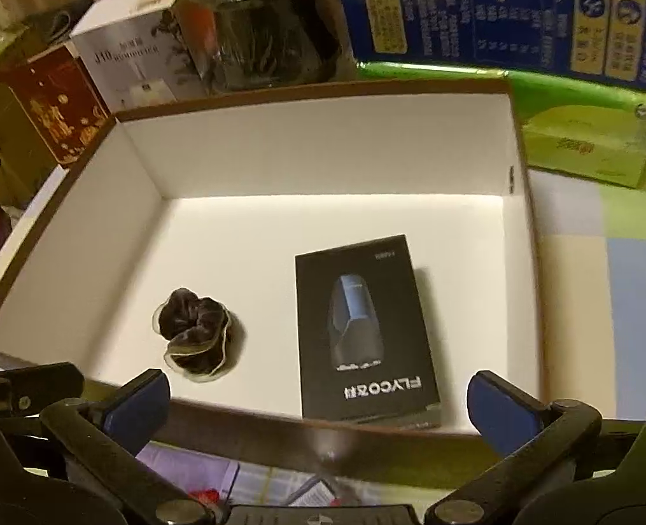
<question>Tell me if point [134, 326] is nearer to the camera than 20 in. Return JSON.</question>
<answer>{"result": true}</answer>
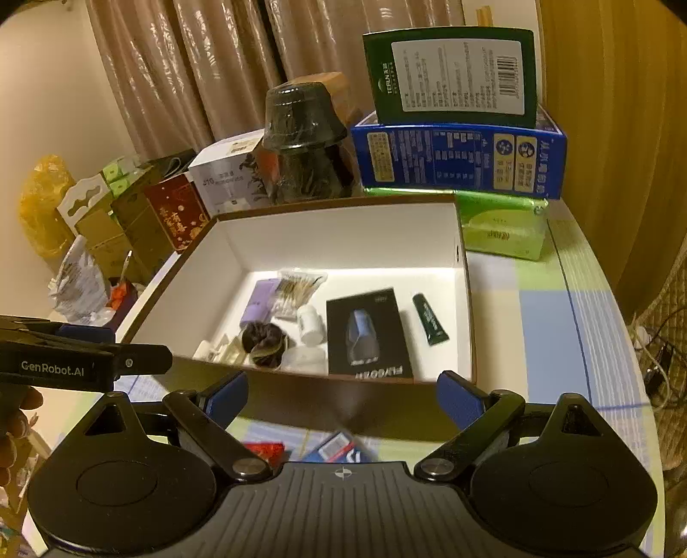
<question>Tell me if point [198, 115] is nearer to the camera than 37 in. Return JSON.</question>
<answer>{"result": false}</answer>
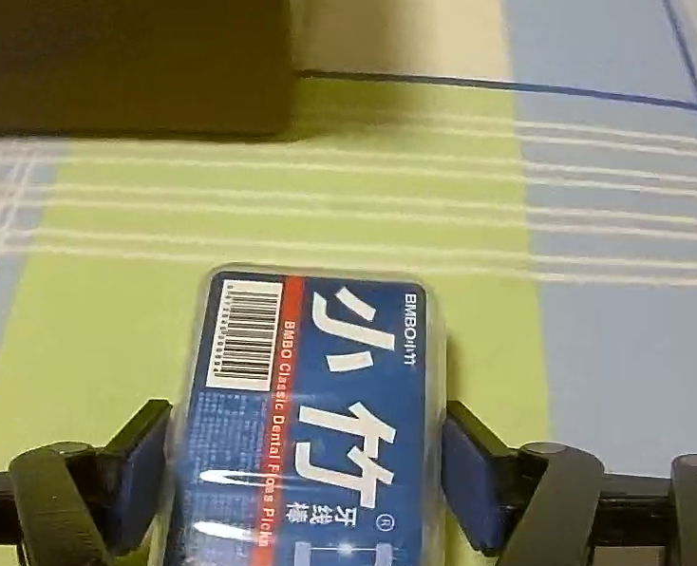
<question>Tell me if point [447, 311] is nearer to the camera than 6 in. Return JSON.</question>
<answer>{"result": false}</answer>
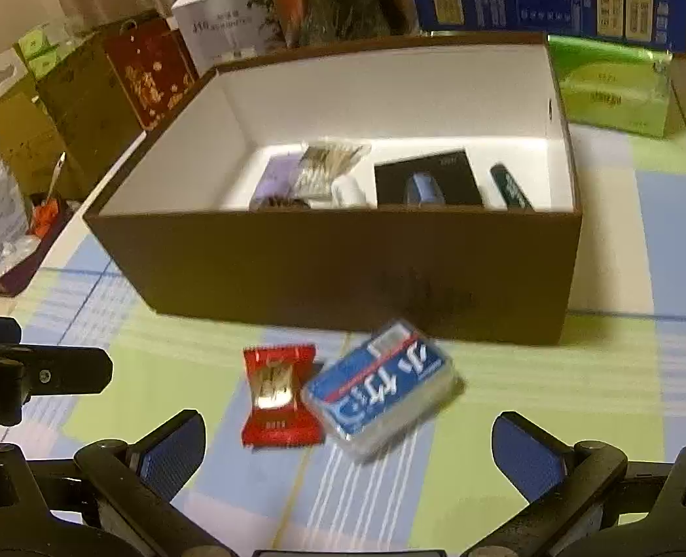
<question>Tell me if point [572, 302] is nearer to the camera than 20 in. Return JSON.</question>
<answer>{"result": true}</answer>
